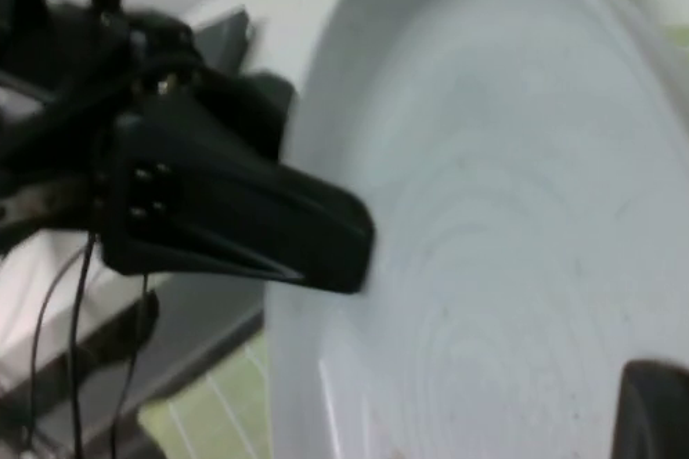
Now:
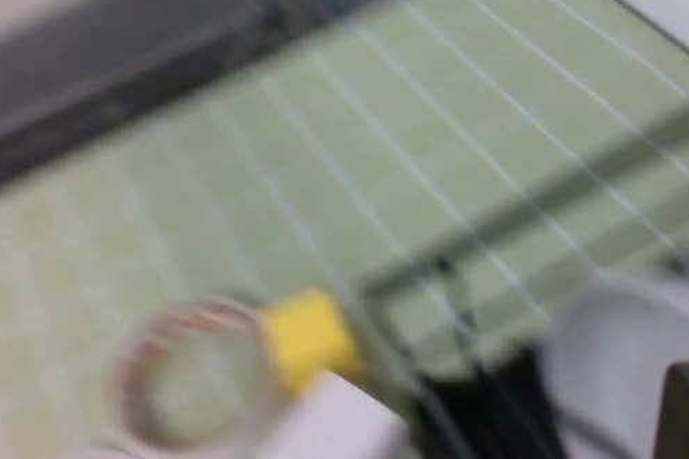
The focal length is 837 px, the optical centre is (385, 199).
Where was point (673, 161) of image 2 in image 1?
out of view
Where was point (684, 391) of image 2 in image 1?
on the gripper
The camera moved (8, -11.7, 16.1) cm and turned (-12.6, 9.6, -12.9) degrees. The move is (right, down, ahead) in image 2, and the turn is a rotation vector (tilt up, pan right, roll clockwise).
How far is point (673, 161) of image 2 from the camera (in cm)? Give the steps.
Same point in image 1: out of view, so can't triangulate
Depth by eye ≈ 49.3 cm
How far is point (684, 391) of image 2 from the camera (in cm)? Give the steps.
Same point in image 1: it moves with the camera, so can't triangulate
Depth by eye ≈ 10.7 cm
